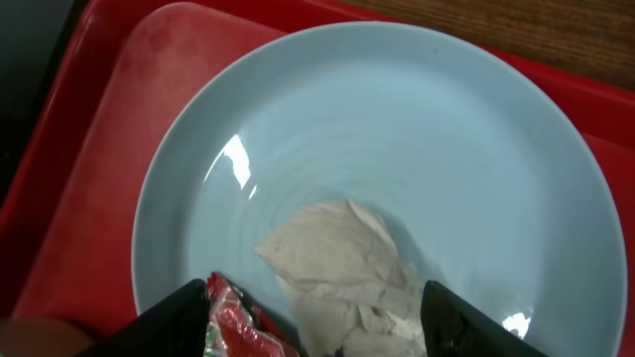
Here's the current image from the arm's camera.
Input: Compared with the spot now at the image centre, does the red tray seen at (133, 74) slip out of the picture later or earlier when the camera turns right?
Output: earlier
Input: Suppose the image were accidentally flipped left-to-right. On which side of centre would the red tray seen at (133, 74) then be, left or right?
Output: right
